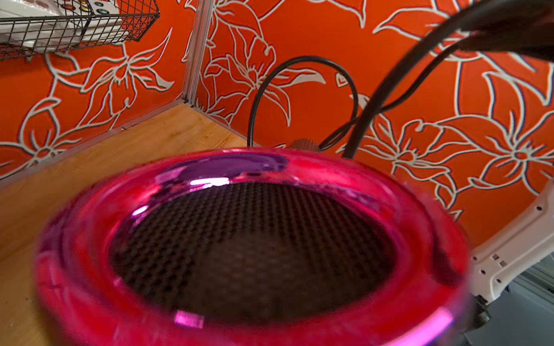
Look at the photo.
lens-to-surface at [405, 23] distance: 60 centimetres.
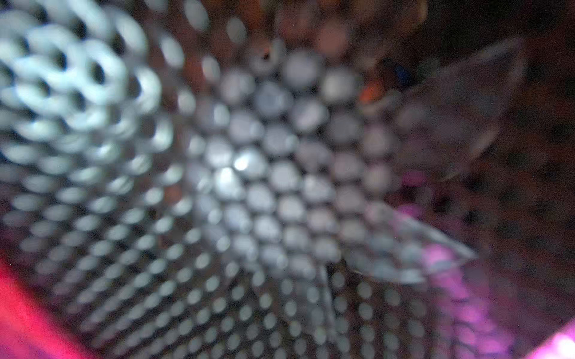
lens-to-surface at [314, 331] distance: 7 centimetres.
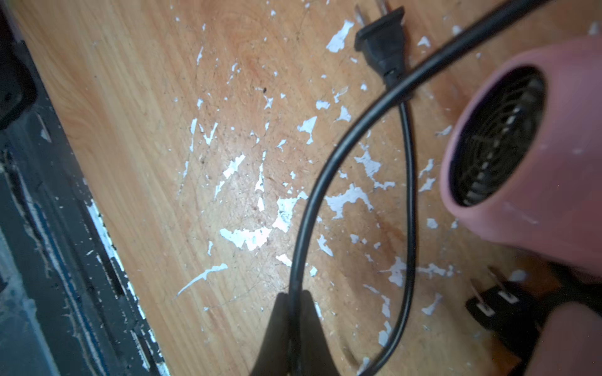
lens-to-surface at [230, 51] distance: 15 centimetres.
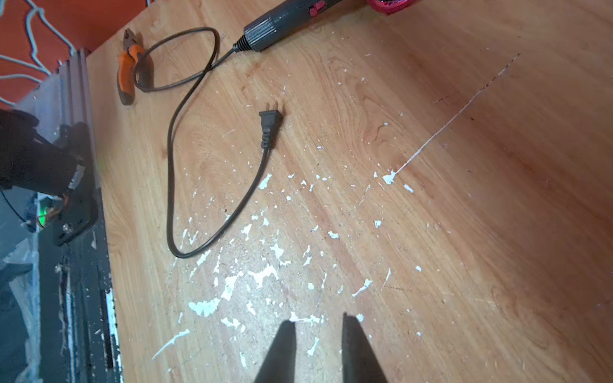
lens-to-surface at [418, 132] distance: 27 centimetres.
